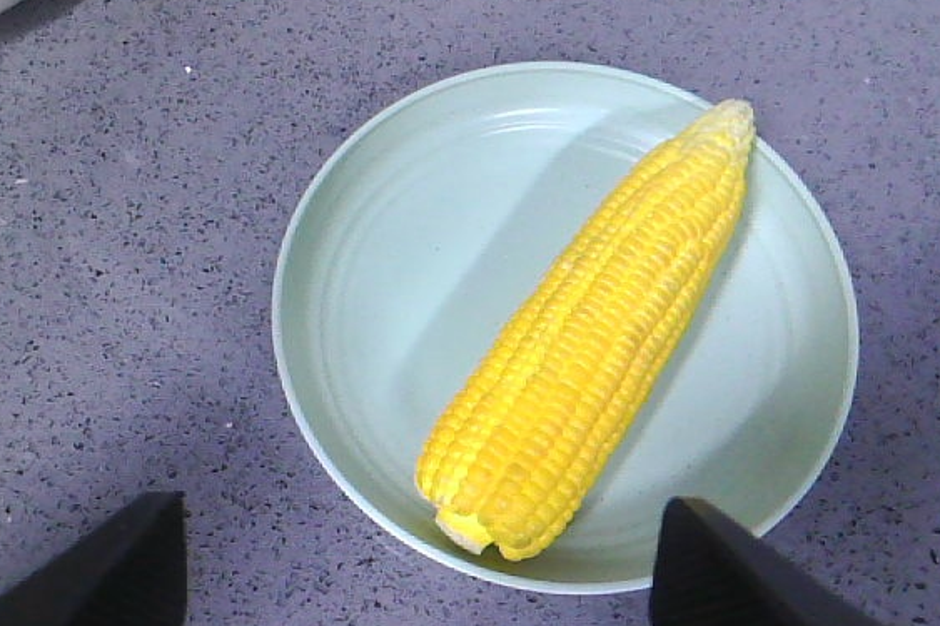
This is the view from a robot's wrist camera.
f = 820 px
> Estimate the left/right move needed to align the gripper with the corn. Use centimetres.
3 cm to the right.
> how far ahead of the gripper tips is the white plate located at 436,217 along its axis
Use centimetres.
About 21 cm.
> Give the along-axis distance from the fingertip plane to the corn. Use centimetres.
About 11 cm.
